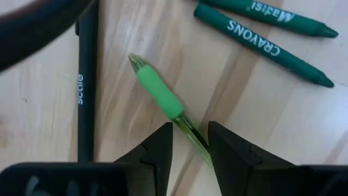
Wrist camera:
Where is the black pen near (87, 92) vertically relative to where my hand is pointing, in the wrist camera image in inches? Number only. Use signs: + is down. -0.9
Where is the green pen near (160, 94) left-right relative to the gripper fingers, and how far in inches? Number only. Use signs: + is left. 0.7
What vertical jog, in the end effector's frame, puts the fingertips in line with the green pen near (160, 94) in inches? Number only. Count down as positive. -0.9
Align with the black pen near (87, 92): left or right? left
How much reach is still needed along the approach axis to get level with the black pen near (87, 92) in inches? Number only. 0.3
